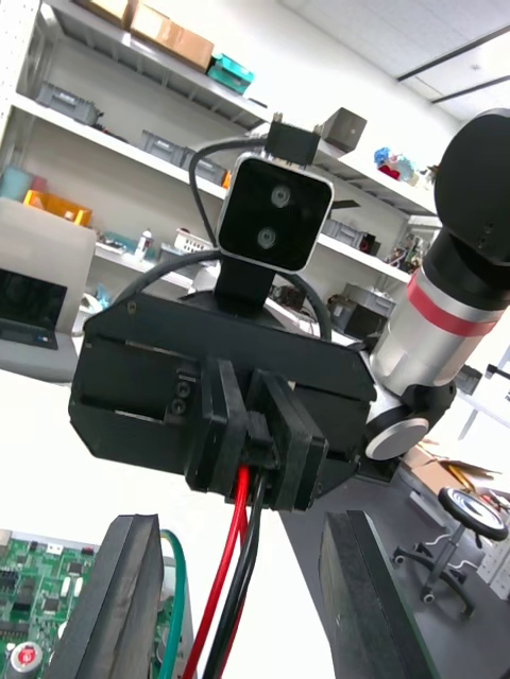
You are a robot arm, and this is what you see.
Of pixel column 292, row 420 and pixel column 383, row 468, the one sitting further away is pixel column 383, row 468.
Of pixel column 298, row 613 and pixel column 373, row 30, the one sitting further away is pixel column 373, row 30.
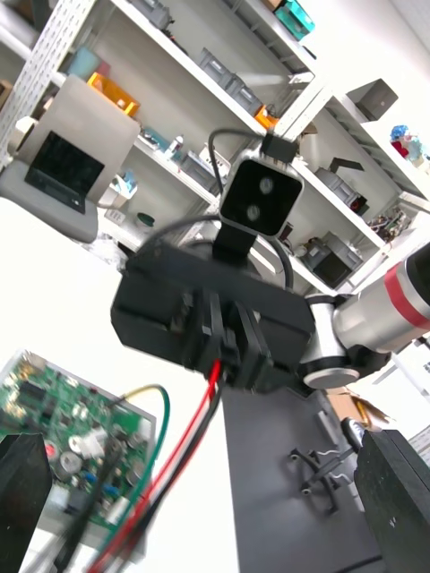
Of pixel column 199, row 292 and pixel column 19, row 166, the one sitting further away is pixel column 19, row 166.
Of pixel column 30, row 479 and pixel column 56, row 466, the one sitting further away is pixel column 56, row 466.
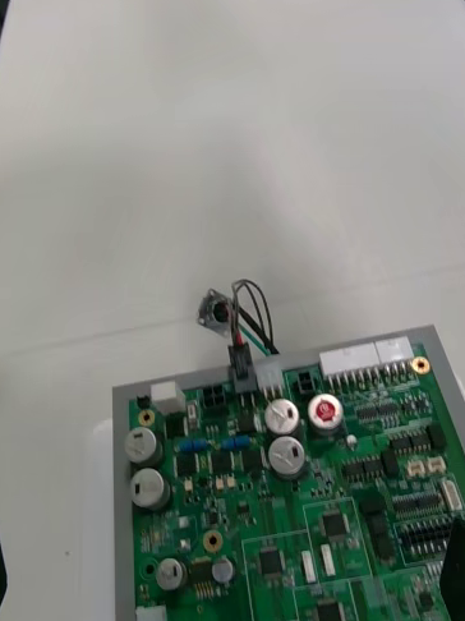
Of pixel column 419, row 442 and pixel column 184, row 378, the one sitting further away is pixel column 184, row 378.
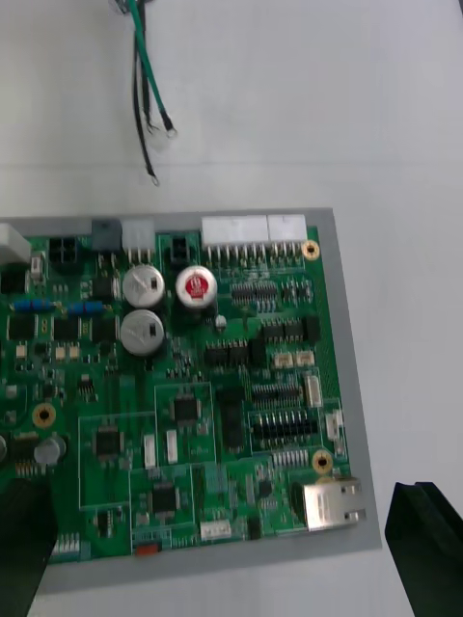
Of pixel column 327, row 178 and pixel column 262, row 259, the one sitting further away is pixel column 327, row 178.
